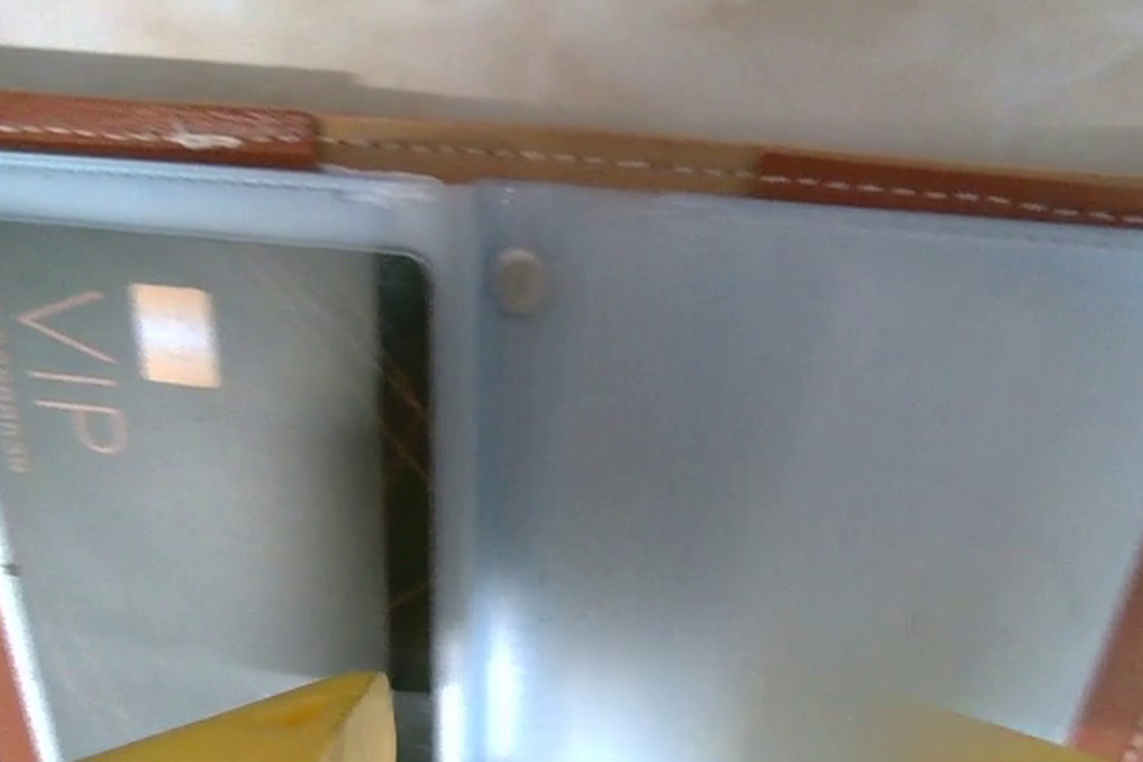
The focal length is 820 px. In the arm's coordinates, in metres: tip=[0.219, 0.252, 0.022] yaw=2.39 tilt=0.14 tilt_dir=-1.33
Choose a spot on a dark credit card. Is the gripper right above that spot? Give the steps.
Dark credit card: at (184, 498)
Going straight down, the gripper lands at: (589, 655)
Error right in the image ≈ -0.045 m
Error up in the image ≈ 0.023 m
Image right, in the arm's axes = (cos(yaw), sin(yaw)) = (cos(2.39), sin(2.39)) = (-0.731, 0.683)
Image up, in the arm's axes = (-sin(yaw), cos(yaw)) = (-0.683, -0.731)
Move = error right × image right + error up × image up = -0.045 × (-0.731, 0.683) + 0.023 × (-0.683, -0.731) = (0.017, -0.048) m
Target = tip + move = (0.219, 0.252) + (0.017, -0.048) = (0.236, 0.204) m
Length of the move = √(0.017² + (-0.048)²) = 0.051 m
Lined up (within 0.02 m)? 0.051 ≥ 0.02, so no
